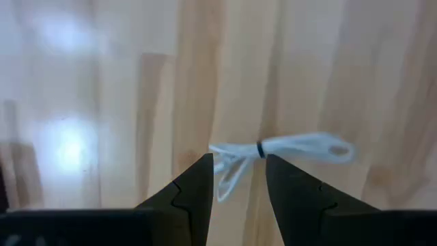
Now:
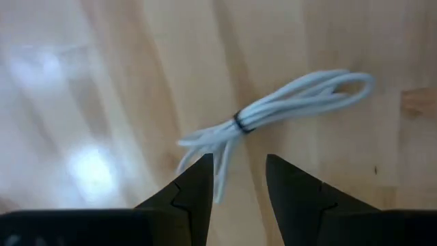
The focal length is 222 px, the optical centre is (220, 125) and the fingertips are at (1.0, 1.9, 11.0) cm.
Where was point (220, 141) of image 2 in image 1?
[240, 156]
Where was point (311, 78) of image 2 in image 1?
[316, 136]
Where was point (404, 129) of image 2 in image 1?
[366, 191]
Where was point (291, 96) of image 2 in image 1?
[300, 141]
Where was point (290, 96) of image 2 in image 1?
[299, 141]
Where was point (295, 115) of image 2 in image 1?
[301, 156]
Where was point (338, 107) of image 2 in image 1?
[329, 161]
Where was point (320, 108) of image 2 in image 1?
[318, 158]
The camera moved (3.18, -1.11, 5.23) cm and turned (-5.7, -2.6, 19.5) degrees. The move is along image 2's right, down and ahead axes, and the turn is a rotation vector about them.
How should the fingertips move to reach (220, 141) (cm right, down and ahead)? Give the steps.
Same point in image 1: (240, 156)
Lens distortion: small
With the camera's turn undone = (240, 156) rotated by (5.7, 2.6, -19.5) degrees = (255, 124)
Parallax in x = 255 - 220 = 35 px
Pixels from centre = 255 - 220 = 35 px
Depth = (focal length × move right - pixels from centre × move ahead) / parallax = (222 × 3.18 - 35 × 5.23) / 35 = (705.96 - 183.05) / 35 = 522.91 / 35 = 14.9 cm
Right of the camera = (x - centre x) × depth / focal length = (220 - 220) × 14.9 / 222 = 0.0 cm
Down from the camera = (y - centre y) × depth / focal length = (141 - 125) × 14.9 / 222 = 1.1 cm
From the fingertips = (right, down, depth) - fingertips = (0.0, 1.1, 14.9) - (1.0, 1.9, 11.0) = (-1.0, -0.8, 3.9) cm
Between the fingers? no
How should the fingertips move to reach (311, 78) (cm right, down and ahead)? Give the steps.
Same point in image 1: (316, 136)
Lens distortion: small, but the parallax is too slight for a reliable depth
Estimated depth ≈ 12.6 cm
Right of the camera = (x - centre x) × depth / focal length = (311 - 220) × 12.6 / 222 = 5.2 cm
Down from the camera = (y - centre y) × depth / focal length = (78 - 125) × 12.6 / 222 = -2.7 cm
From the fingertips = (right, down, depth) - fingertips = (5.2, -2.7, 12.6) - (1.0, 1.9, 11.0) = (4.2, -4.6, 1.6) cm
Between the fingers? no
